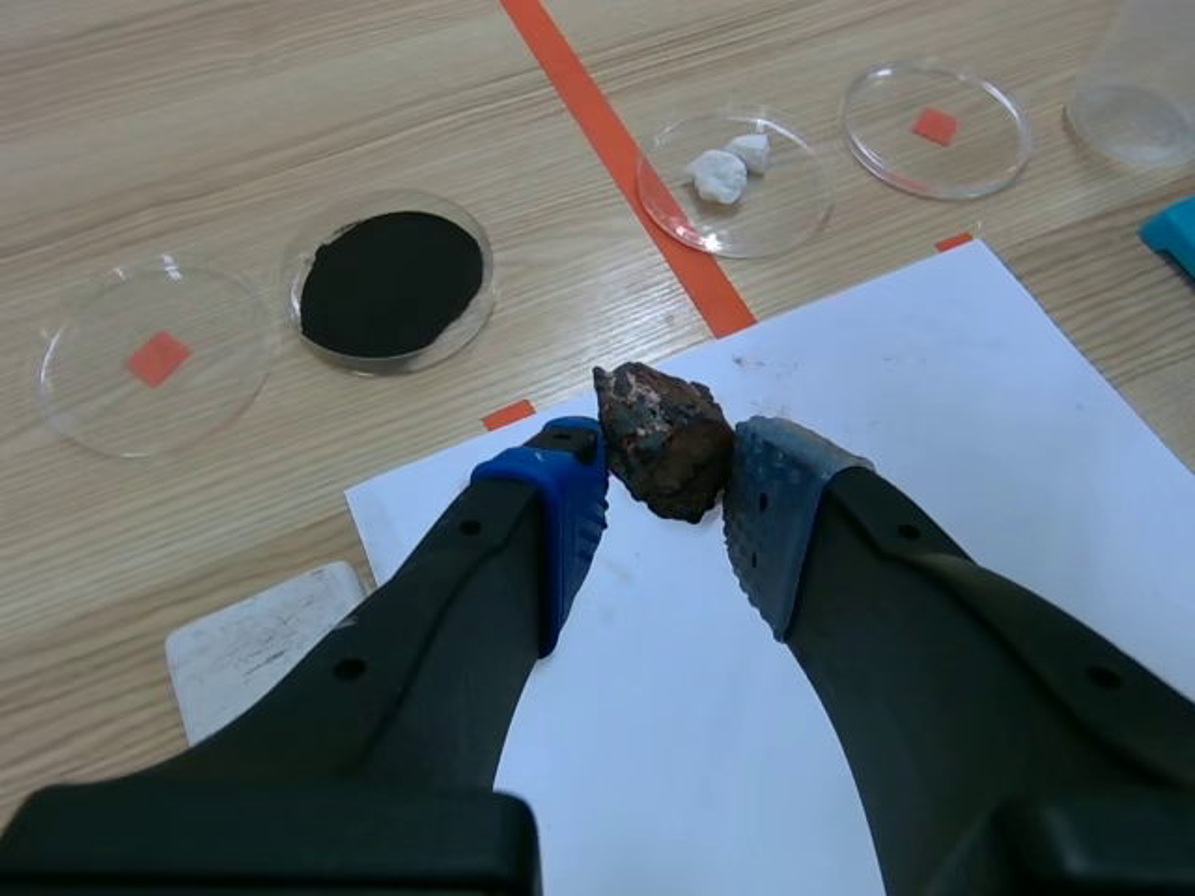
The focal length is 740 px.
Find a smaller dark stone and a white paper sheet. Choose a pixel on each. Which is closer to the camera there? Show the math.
Smaller dark stone: at (669, 437), depth ≈ 14.4 cm
White paper sheet: at (674, 756), depth ≈ 23.3 cm
Compare the depths: 14.4 < 23.3
Closer to the camera: smaller dark stone
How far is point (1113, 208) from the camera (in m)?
0.344
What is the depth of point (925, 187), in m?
0.345
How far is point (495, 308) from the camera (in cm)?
30.8
